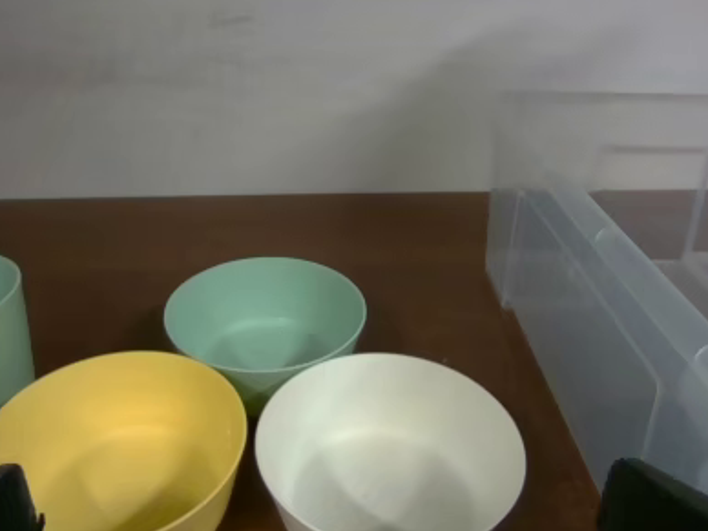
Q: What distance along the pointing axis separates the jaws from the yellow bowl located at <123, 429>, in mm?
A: 183 mm.
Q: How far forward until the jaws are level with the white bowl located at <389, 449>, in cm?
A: 17.6 cm.
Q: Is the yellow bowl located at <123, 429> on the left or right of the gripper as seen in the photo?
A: Left.
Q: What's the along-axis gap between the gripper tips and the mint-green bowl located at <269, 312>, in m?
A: 0.294 m.
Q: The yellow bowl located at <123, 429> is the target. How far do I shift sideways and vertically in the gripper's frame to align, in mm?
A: Left: 109 mm, then down: 141 mm.
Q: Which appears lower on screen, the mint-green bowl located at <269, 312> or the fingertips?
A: The fingertips.
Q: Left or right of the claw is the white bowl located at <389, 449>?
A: Right.
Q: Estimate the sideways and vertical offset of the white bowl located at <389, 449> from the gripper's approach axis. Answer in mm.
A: Right: 35 mm, then down: 147 mm.
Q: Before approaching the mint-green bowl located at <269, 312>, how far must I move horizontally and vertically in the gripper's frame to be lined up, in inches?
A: Left: 1.5 in, then down: 5.1 in.
